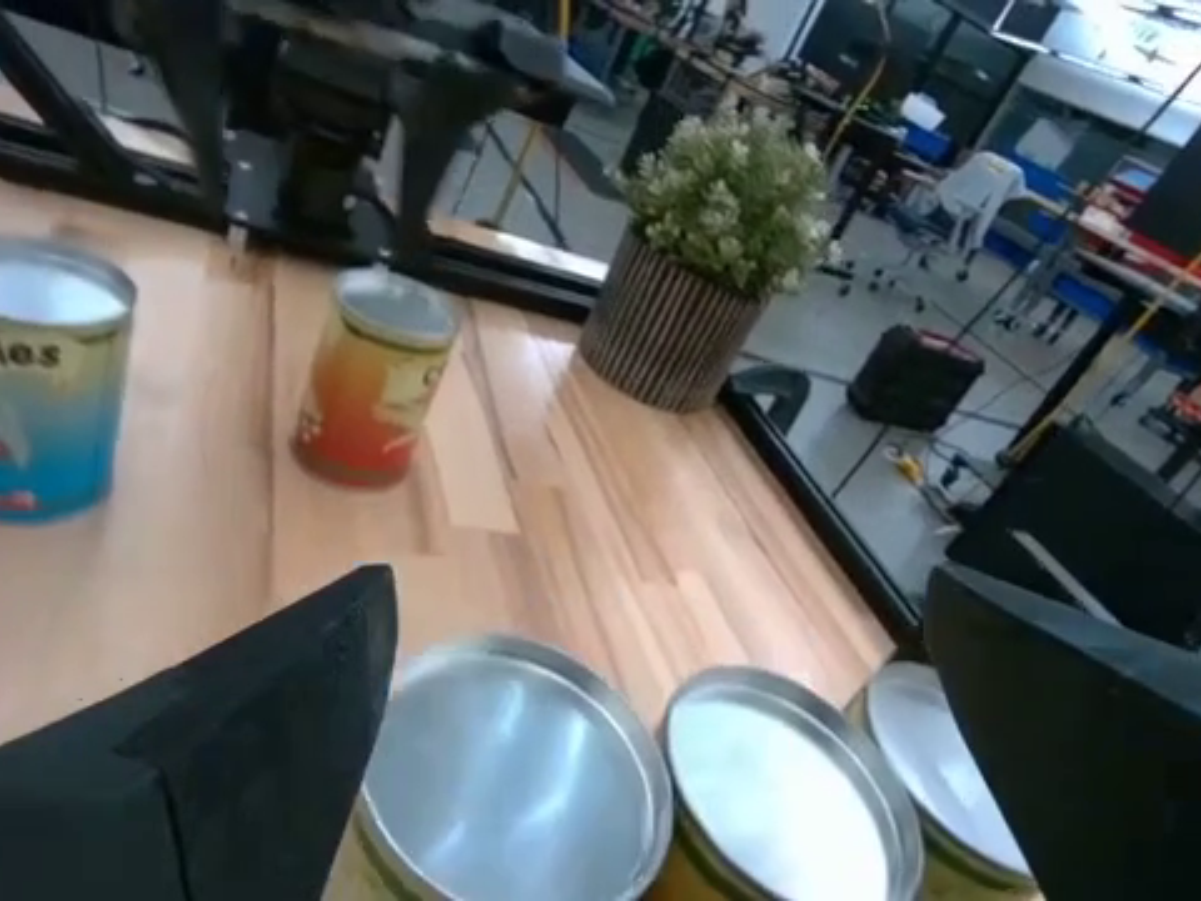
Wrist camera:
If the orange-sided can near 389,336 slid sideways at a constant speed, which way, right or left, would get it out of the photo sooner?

left

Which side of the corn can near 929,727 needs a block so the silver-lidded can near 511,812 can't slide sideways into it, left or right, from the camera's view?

left

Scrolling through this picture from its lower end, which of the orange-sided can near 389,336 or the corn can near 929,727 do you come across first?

the corn can

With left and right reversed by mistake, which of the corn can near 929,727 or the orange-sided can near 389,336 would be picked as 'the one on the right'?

the orange-sided can

